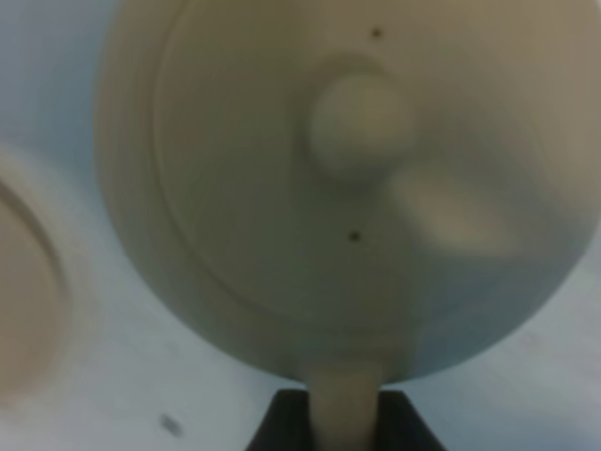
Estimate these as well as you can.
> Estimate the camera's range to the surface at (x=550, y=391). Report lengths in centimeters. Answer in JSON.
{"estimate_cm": 22.6}
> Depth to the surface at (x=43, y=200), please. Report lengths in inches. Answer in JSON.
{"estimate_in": 9.4}
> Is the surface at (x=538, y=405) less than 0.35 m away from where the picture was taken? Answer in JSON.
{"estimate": true}
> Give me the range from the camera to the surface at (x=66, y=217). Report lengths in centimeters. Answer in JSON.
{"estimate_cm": 24.1}
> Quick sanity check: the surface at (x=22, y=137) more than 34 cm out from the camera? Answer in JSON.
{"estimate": false}
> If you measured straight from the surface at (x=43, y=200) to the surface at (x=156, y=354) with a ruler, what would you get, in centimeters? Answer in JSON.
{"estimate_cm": 6.9}
